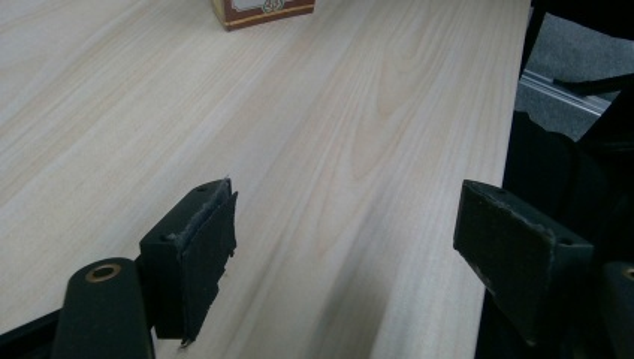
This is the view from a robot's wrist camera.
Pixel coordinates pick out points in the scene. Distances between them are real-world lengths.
- Work out how far point <30, 83> is from point <283, 124>. Answer in a sentence.
- Point <30, 83> and point <283, 124> sit about 123 mm from each other.
- From this vantage point, how far off is point <337, 96>? Answer in a sentence.
- The camera sees point <337, 96> at a depth of 177 mm.
- From where this photo was taken, how far away is point <36, 232>? Answer in a sentence.
- The depth of point <36, 232> is 124 mm.
- what is distance of point <283, 124> to the camera
Answer in a sentence.
- The depth at point <283, 124> is 164 mm.
- Find the depth of point <75, 256>. Answer in a sentence.
- From the viewpoint of this photo, point <75, 256> is 122 mm away.
- Which is closest to the camera between point <30, 83> and point <492, 53>? Answer in a sentence.
- Looking at point <30, 83> and point <492, 53>, the camera sits closer to point <30, 83>.
